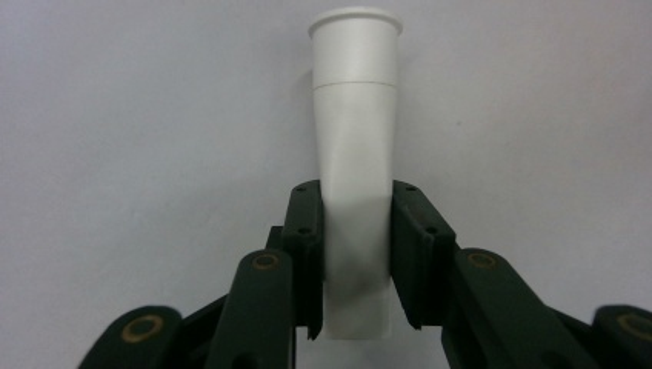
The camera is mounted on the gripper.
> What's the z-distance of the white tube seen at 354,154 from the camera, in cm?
It's 8 cm away.
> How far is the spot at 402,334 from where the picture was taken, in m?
That's 0.11 m.
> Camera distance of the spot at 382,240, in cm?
It's about 8 cm away.
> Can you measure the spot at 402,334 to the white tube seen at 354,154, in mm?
About 73 mm.
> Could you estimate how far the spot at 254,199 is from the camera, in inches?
The depth is 4 in.
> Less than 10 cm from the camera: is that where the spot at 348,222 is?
yes
